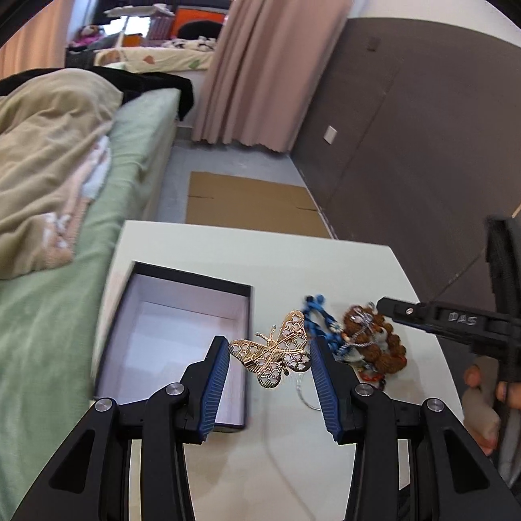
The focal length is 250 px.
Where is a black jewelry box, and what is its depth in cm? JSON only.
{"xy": [169, 315], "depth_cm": 22.4}
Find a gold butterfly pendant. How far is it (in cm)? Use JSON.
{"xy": [285, 353], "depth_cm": 11.8}
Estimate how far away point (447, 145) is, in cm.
54.9
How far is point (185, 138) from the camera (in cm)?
139.3
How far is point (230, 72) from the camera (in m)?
1.010
